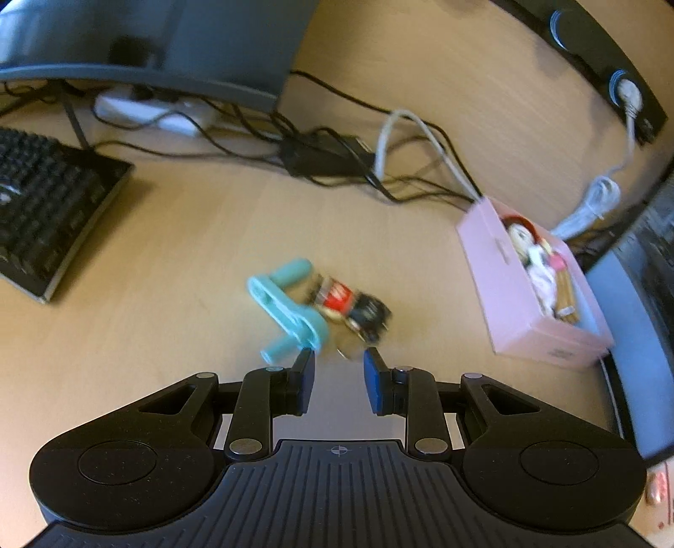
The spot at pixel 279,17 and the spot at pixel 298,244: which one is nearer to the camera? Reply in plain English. The closer one is the spot at pixel 279,17.
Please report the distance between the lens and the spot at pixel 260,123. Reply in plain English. That's 14.6 inches.
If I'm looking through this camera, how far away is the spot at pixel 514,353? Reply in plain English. Roughly 11.4 inches.
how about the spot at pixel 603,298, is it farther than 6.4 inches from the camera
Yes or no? Yes
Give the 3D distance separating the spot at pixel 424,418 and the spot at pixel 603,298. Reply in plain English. Roughly 19.8 inches in a straight line.
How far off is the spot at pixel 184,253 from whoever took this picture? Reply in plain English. Around 8.9 inches.
